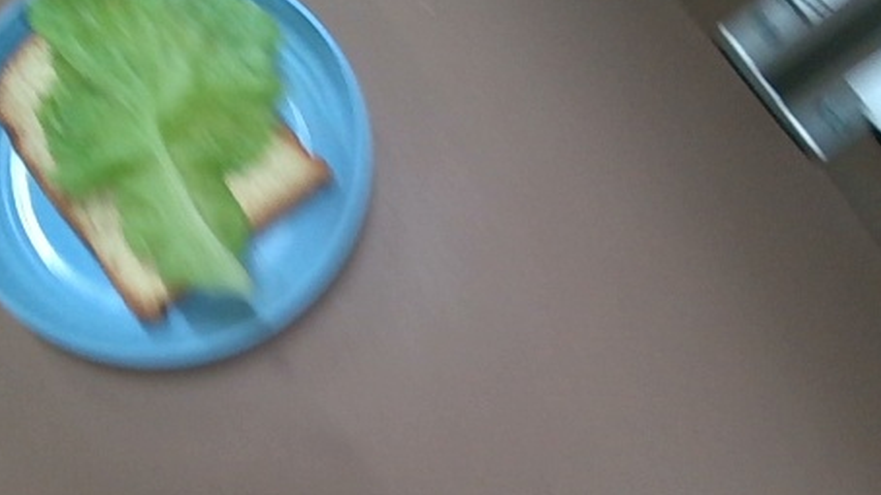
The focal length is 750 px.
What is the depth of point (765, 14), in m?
0.40
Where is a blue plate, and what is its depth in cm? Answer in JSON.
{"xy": [22, 247], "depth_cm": 33.5}
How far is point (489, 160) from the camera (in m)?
0.38
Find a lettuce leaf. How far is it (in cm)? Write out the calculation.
Position in the image: (160, 105)
Edge pixels: (41, 114), (270, 137)
Size in pixels = √((270 − 41)² + (137 − 114)²) = 230 px
True size ≈ 9.9 cm
Distance = focal length × true size ÷ size in pixels = 750 × 9.9 ÷ 230 = 32.3 cm
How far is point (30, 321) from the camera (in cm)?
32.8
